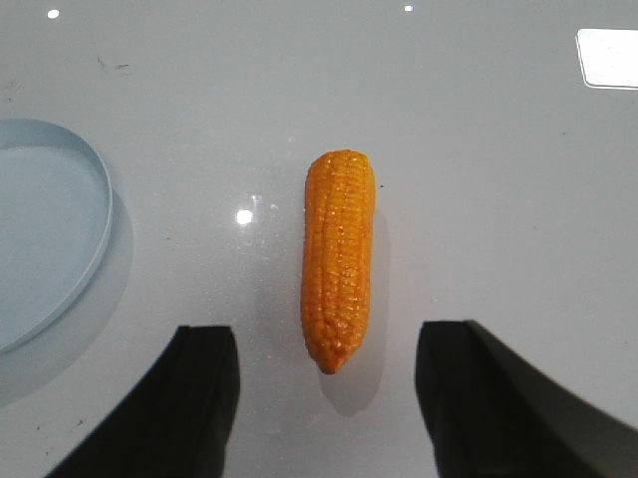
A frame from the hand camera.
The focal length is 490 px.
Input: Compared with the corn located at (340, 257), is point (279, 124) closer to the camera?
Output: No
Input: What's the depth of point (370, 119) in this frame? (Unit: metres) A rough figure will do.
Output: Approx. 0.37 metres
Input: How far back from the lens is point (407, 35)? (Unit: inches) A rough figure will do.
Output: Approx. 16 inches
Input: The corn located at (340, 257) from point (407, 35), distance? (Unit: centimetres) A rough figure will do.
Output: Approx. 23 centimetres
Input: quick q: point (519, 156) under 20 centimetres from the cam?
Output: No
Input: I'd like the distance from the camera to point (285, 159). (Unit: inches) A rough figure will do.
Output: Approx. 14 inches
